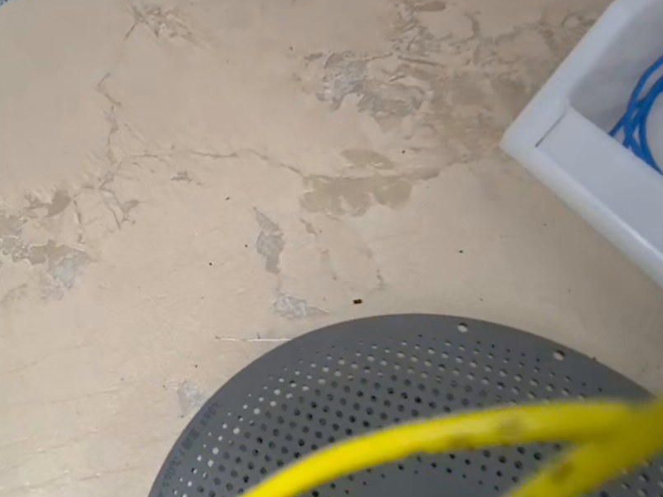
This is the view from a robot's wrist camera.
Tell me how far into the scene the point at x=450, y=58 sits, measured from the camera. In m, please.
0.387 meters
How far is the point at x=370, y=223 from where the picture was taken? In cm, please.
32.8 centimeters
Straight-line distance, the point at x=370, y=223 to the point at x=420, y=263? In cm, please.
3.3 centimeters
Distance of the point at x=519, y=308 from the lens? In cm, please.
30.5 centimeters
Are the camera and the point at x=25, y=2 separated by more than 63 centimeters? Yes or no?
no
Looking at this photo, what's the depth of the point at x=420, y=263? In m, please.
0.317 meters
